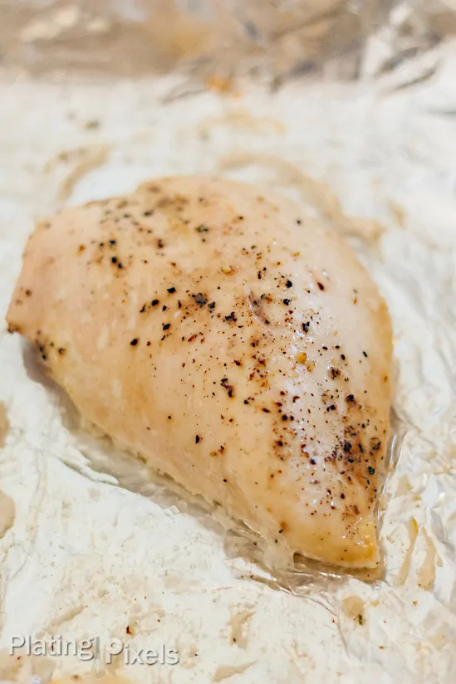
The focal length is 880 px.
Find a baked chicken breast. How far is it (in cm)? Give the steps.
Location: (223, 353)
Edges: (67, 210), (376, 495)
Span in pixels = √((376 − 67)² + (495 − 210)²) = 420 px
True span ≈ 14.5 cm
Distance = focal length × true span ÷ span in pixels = 880 × 14.5 ÷ 420 = 30.4 cm
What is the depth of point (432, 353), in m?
0.345
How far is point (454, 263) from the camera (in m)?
0.369
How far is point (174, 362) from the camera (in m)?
0.295
